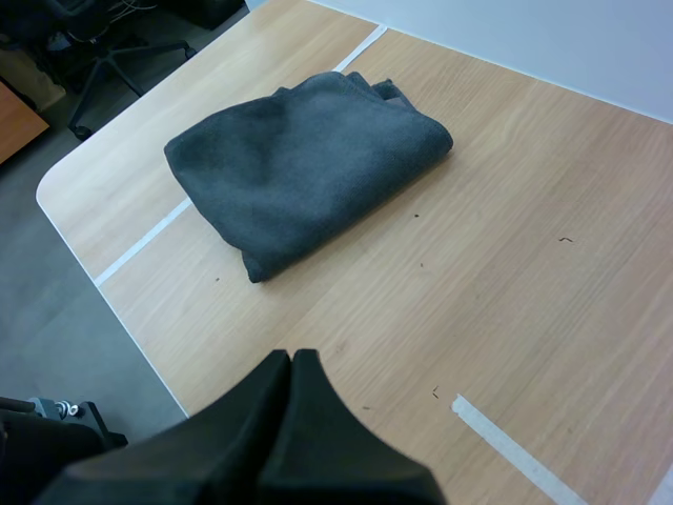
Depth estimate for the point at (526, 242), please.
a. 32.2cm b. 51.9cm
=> a.
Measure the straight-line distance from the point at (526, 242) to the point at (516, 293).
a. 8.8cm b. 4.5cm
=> b.
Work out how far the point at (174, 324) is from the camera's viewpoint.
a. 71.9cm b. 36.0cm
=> b.
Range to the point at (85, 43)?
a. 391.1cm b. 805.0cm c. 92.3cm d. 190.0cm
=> d.
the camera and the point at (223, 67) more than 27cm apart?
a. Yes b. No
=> a.
